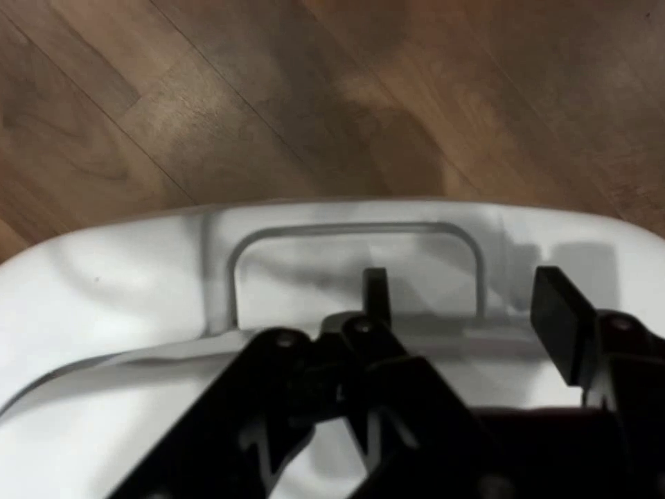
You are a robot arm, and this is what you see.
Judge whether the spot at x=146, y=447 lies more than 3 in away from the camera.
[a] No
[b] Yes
[b] Yes
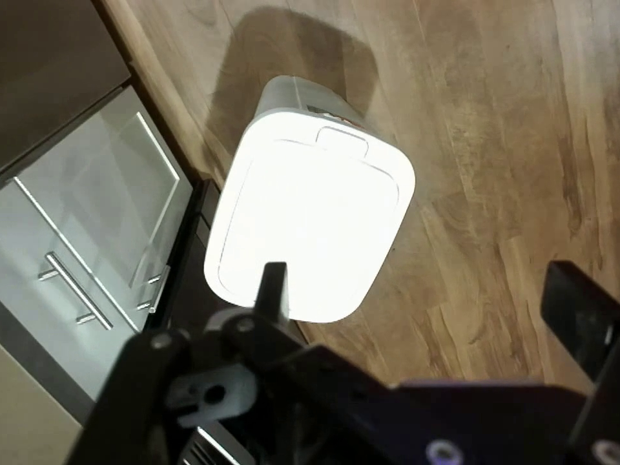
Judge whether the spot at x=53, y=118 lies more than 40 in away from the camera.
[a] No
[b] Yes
[a] No
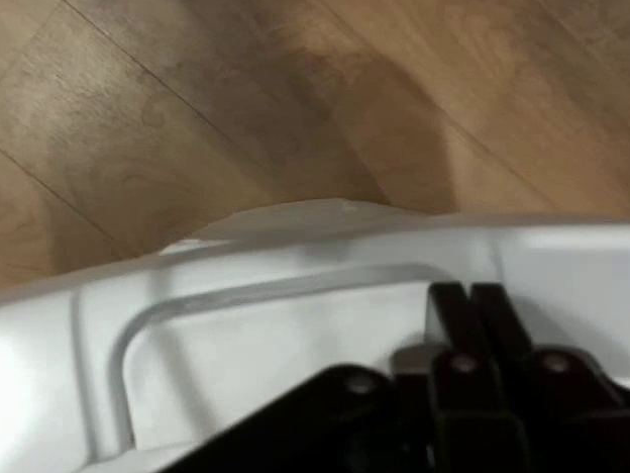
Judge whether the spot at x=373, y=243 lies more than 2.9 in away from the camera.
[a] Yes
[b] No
[a] Yes
